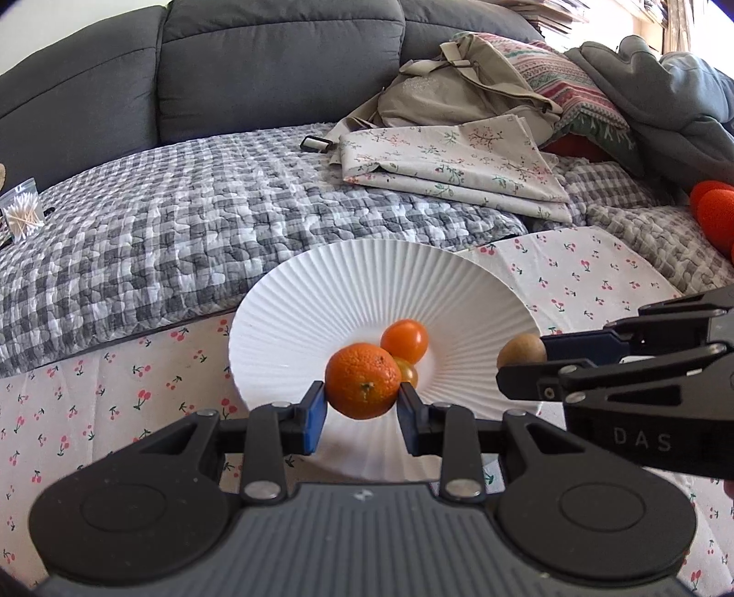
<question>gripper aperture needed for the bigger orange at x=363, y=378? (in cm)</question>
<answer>~3.3 cm</answer>
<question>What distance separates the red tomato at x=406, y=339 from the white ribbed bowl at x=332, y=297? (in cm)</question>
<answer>~7.4 cm</answer>
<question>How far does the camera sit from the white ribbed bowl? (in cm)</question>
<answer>~27.3 cm</answer>
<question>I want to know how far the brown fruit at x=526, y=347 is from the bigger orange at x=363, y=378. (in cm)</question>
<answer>~8.5 cm</answer>
